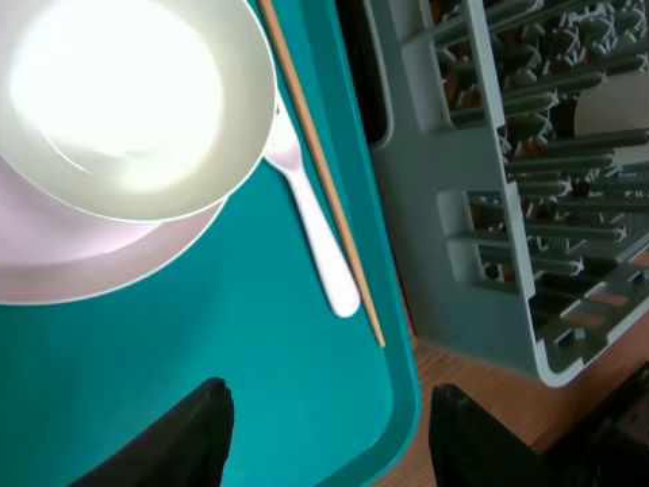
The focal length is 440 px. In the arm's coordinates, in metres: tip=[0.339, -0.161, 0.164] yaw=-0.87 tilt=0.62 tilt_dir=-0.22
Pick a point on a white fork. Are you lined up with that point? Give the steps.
White fork: pixel (284, 146)
Where the gripper would land if lowered straight down: (176, 278)
Offset right in the picture: about 0.062 m
Offset up in the picture: about 0.075 m
Picture right, in the arm's axes = (cos(yaw), sin(yaw)) = (cos(-0.87), sin(-0.87)) = (0.645, -0.764)
Picture up, in the arm's axes = (-sin(yaw), cos(yaw)) = (0.764, 0.645)
Move = offset right * picture right + offset up * picture up = 0.062 * (0.645, -0.764) + 0.075 * (0.764, 0.645) = (0.097, 0.001) m
Goal = tip + move = (0.339, -0.161) + (0.097, 0.001) = (0.436, -0.160) m
Length of the move = sqrt(0.097^2 + 0.001^2) = 0.097 m
Lined up (within 0.02 m)? 0.097 >= 0.02, so no
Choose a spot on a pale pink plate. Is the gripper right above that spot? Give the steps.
Pale pink plate: pixel (2, 248)
Where the gripper would land if lowered straight down: (176, 278)
Offset right in the picture: about -0.077 m
Offset up in the picture: about 0.020 m
Picture right, in the arm's axes = (cos(yaw), sin(yaw)) = (cos(-0.87), sin(-0.87)) = (0.645, -0.764)
Picture up, in the arm's axes = (-sin(yaw), cos(yaw)) = (0.764, 0.645)
Move = offset right * picture right + offset up * picture up = -0.077 * (0.645, -0.764) + 0.020 * (0.764, 0.645) = (-0.034, 0.072) m
Goal = tip + move = (0.339, -0.161) + (-0.034, 0.072) = (0.305, -0.089) m
Length of the move = sqrt((-0.034)^2 + 0.072^2) = 0.080 m
Lined up (within 0.02 m)? 0.080 >= 0.02, so no
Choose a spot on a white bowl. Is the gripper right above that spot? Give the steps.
White bowl: pixel (119, 88)
Where the gripper would land if lowered straight down: (176, 278)
Offset right in the picture: about -0.026 m
Offset up in the picture: about 0.098 m
Picture right, in the arm's axes = (cos(yaw), sin(yaw)) = (cos(-0.87), sin(-0.87)) = (0.645, -0.764)
Picture up, in the arm's axes = (-sin(yaw), cos(yaw)) = (0.764, 0.645)
Move = offset right * picture right + offset up * picture up = -0.026 * (0.645, -0.764) + 0.098 * (0.764, 0.645) = (0.058, 0.083) m
Goal = tip + move = (0.339, -0.161) + (0.058, 0.083) = (0.397, -0.078) m
Length of the move = sqrt(0.058^2 + 0.083^2) = 0.101 m
Lined up (within 0.02 m)? 0.101 >= 0.02, so no
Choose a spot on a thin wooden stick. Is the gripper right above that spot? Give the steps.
Thin wooden stick: pixel (345, 229)
Where the gripper would land if lowered straight down: (176, 278)
Offset right in the picture: about 0.106 m
Offset up in the picture: about 0.026 m
Picture right, in the arm's axes = (cos(yaw), sin(yaw)) = (cos(-0.87), sin(-0.87)) = (0.645, -0.764)
Picture up, in the arm's axes = (-sin(yaw), cos(yaw)) = (0.764, 0.645)
Move = offset right * picture right + offset up * picture up = 0.106 * (0.645, -0.764) + 0.026 * (0.764, 0.645) = (0.088, -0.064) m
Goal = tip + move = (0.339, -0.161) + (0.088, -0.064) = (0.427, -0.225) m
Length of the move = sqrt(0.088^2 + (-0.064)^2) = 0.109 m
Lined up (within 0.02 m)? 0.109 >= 0.02, so no
